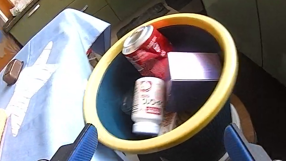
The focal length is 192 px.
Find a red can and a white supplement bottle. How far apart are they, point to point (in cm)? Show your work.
Red can: at (147, 51), depth ≈ 29.2 cm
White supplement bottle: at (149, 105), depth ≈ 27.1 cm
Difference across the image ≈ 8.0 cm
Depth difference = 29.2 - 27.1 = 2.1 cm
Distance = √(difference across the image² + depth difference²) = √(8.0² + 2.1²) = 8.3 cm
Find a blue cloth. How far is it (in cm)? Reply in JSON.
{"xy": [44, 97], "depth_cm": 24.9}
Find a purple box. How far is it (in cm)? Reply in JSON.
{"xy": [193, 72], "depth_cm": 24.4}
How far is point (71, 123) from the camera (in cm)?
21.9
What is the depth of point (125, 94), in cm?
34.9
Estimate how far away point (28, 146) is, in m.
0.203
